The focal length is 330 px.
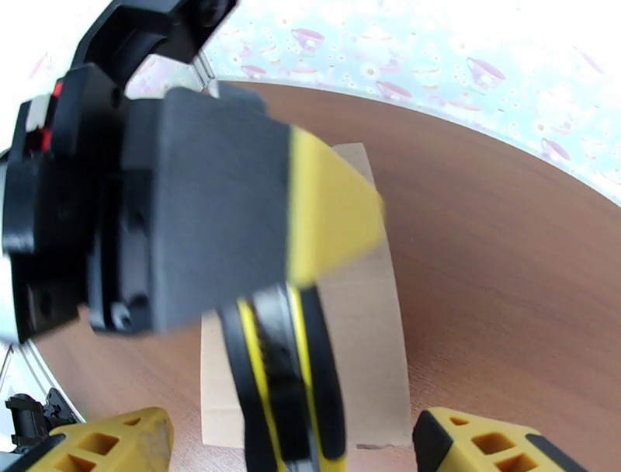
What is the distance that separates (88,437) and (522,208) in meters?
0.500

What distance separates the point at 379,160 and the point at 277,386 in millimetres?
423

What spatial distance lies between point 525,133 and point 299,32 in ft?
1.463

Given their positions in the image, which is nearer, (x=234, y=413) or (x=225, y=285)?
(x=225, y=285)

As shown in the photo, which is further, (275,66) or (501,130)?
(275,66)

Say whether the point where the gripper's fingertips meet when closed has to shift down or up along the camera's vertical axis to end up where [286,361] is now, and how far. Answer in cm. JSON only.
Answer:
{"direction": "up", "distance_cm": 1.8}

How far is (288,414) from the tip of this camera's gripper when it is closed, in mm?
8

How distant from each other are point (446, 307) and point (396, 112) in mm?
339

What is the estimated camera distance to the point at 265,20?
0.494 metres

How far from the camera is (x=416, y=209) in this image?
407 mm

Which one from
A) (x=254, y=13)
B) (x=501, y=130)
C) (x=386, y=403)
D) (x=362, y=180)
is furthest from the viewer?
(x=254, y=13)

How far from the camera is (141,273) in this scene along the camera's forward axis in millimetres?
69

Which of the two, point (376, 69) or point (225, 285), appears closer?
point (225, 285)

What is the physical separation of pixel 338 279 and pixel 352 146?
121 mm

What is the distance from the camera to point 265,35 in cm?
53.2

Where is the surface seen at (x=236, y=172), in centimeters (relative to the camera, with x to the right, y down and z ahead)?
(-1.4, -1.8, 6.7)

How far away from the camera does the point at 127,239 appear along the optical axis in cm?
6.9

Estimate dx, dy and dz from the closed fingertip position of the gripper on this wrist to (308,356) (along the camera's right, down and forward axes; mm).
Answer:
(0, -20, 5)

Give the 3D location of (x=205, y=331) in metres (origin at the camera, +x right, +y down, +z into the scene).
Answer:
(-0.064, 0.049, 0.213)

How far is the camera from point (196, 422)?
0.342m

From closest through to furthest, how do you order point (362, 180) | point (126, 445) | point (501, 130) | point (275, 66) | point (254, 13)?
point (126, 445) < point (362, 180) < point (501, 130) < point (254, 13) < point (275, 66)

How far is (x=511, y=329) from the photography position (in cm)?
31.3

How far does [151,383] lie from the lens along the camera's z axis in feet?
1.230

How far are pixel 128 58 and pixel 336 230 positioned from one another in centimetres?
10.1

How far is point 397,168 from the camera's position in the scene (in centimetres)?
44.2

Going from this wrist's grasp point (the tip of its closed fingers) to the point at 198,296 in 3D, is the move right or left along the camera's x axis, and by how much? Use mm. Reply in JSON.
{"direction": "left", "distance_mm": 24}

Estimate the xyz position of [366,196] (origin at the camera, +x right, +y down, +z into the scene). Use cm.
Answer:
(1.9, -1.8, 9.0)
